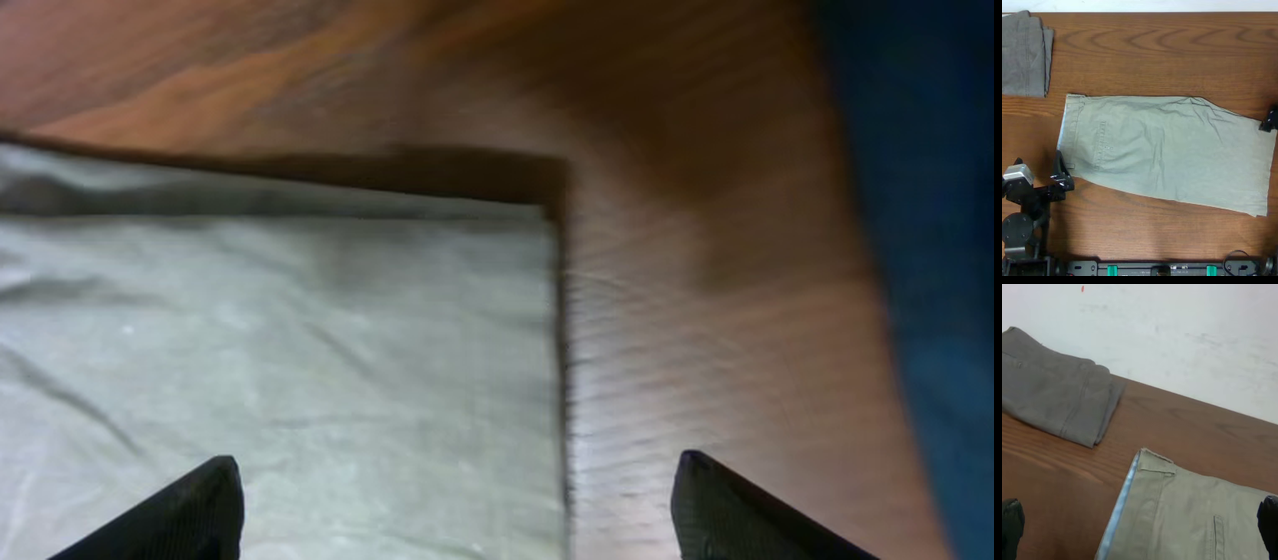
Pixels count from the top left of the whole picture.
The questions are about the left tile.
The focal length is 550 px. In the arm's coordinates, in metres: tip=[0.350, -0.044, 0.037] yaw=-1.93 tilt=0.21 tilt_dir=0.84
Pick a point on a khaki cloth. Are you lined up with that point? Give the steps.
Khaki cloth: at (258, 351)
Spot straight below the gripper: (490, 369)
Offset right in the picture ≈ -0.066 m
Offset up in the picture ≈ -0.002 m
Picture right, in the arm's axes = (cos(yaw), sin(yaw)) = (cos(-1.93), sin(-1.93)) = (-0.352, -0.936)
Picture up, in the arm's axes = (-sin(yaw), cos(yaw)) = (0.936, -0.352)
Move = offset right · picture right + offset up · picture up = -0.066 · (-0.352, -0.936) + (-0.002) · (0.936, -0.352) = (0.021, 0.062) m
Goal = tip + move = (0.350, -0.044) + (0.021, 0.062) = (0.371, 0.018) m
Length of the move = √(0.021² + 0.062²) = 0.065 m
Lined up (within 0.02 m)? 0.065 ≥ 0.02, so no
